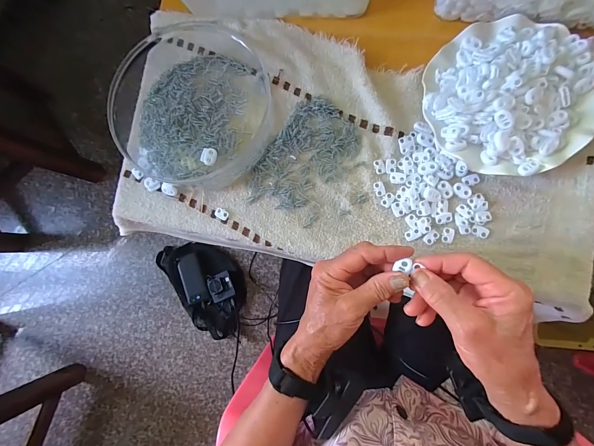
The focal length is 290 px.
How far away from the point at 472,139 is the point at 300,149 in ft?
0.657

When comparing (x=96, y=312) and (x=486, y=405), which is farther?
(x=96, y=312)

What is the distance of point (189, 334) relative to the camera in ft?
2.894

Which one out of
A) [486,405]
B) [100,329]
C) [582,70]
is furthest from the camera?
[100,329]

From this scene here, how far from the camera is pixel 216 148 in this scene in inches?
14.82

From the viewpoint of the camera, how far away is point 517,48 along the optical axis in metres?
0.334

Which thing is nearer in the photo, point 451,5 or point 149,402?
point 451,5

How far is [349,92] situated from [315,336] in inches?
11.90

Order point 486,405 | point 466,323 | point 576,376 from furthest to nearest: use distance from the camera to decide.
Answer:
point 576,376
point 486,405
point 466,323

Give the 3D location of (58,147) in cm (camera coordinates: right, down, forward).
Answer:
(-73.1, -23.0, 88.2)

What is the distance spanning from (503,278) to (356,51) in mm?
309

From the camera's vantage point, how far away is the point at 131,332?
2.924 feet

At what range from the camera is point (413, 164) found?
360mm

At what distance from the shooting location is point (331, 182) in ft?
1.227

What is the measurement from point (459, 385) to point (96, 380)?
1041mm

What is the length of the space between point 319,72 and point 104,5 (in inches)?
41.37

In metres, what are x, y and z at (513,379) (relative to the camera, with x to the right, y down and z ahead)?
(0.167, 0.120, 0.222)

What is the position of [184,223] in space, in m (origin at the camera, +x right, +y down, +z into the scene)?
(-0.154, 0.000, 0.394)

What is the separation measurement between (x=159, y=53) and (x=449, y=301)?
0.481 m

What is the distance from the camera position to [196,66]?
403 mm

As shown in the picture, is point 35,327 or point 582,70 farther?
point 35,327

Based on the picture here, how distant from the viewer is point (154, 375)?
875 mm

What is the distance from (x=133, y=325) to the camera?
894 millimetres
